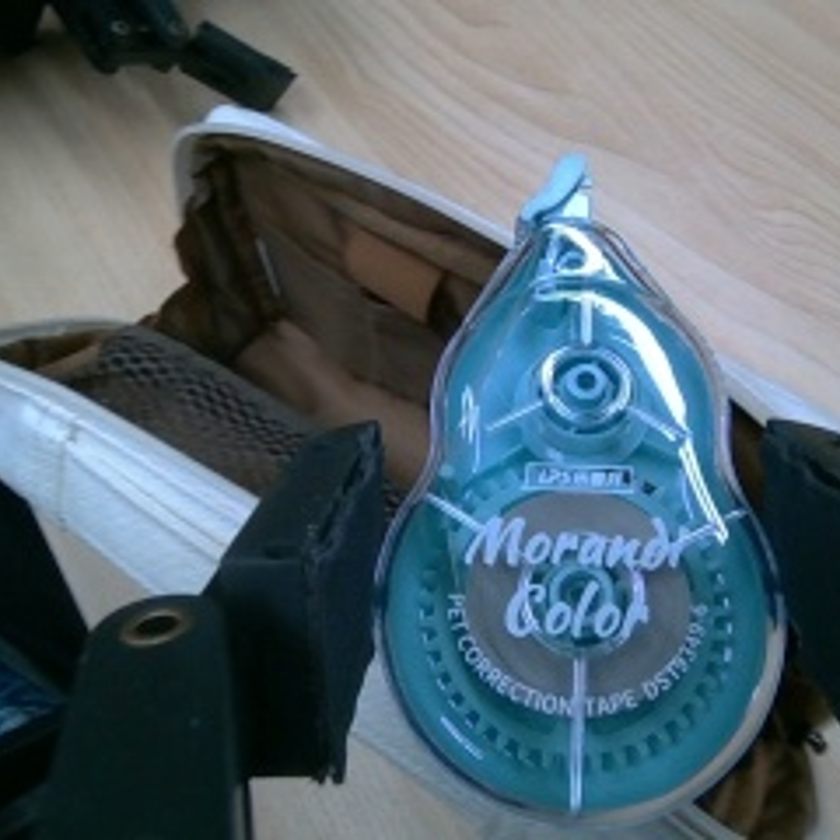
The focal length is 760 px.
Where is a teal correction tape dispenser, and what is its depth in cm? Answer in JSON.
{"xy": [582, 621], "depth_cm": 8.2}
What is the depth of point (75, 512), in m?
0.172
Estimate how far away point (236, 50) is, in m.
0.301
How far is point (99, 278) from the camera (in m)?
0.293
